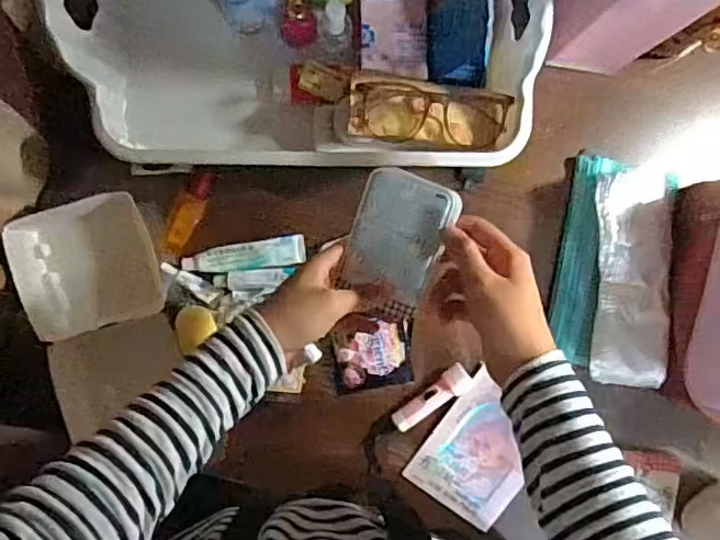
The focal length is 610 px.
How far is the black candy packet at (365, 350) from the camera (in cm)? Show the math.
Opposite edges: (331, 351), (407, 351)
Real size ≈ 8.0 cm
Size in the image = 407 − 331 = 76 px
Distance from the camera = focal length × real size / size in the image = 610 × 8.0 / 76 = 64.2 cm
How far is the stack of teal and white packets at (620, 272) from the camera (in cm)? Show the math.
Opposite edges: (614, 160), (602, 384)
Real size ≈ 22.8 cm
Size in the image = √((614 − 602)² + (384 − 160)²) = 224 px
Distance from the camera = focal length × real size / size in the image = 610 × 22.8 / 224 = 62.1 cm
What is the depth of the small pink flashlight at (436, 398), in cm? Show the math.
Opposite edges: (395, 429), (467, 370)
Real size ≈ 9.6 cm
Size in the image = √((467 − 395)² + (429 − 370)²) = 93 px
Distance from the camera = focal length × real size / size in the image = 610 × 9.6 / 93 = 63.0 cm
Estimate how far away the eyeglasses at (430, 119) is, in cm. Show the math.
Opposite edges: (347, 106), (505, 128)
Real size ≈ 14.4 cm
Size in the image = √((505 − 347)² + (128 − 106)²) = 160 px
Distance from the camera = focal length × real size / size in the image = 610 × 14.4 / 160 = 54.9 cm
